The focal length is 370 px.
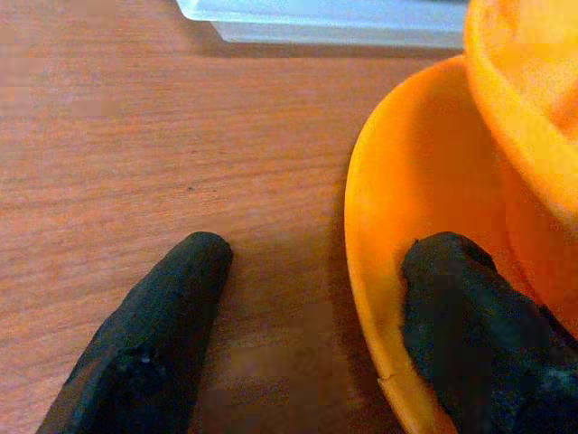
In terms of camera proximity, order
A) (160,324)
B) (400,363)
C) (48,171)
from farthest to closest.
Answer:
1. (48,171)
2. (400,363)
3. (160,324)

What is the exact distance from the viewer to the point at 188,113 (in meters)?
0.140

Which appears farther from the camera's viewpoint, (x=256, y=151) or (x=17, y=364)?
(x=256, y=151)

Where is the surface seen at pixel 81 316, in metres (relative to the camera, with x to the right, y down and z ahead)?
(-0.051, 0.026, 0.089)

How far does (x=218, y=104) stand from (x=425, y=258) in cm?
10.1

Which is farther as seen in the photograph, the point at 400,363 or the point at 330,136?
the point at 330,136

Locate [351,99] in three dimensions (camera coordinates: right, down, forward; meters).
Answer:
(0.029, -0.051, 0.166)

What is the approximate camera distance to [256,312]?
9.8 centimetres

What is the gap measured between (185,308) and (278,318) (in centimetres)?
3.4

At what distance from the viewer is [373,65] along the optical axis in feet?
0.613

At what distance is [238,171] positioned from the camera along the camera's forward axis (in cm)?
12.8

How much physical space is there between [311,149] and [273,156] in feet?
0.052

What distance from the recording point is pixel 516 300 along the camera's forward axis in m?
0.064

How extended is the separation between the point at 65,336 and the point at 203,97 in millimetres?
100

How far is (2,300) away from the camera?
0.288ft

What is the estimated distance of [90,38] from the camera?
0.519 ft

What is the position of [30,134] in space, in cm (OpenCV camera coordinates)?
(-8.5, -2.6, 11.9)

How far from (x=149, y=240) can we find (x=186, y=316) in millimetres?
42

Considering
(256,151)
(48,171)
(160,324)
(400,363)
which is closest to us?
(160,324)

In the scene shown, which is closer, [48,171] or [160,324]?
[160,324]

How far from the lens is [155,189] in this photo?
0.116 metres

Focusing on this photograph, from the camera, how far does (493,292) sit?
0.066 meters

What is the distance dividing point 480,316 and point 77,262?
0.318 ft
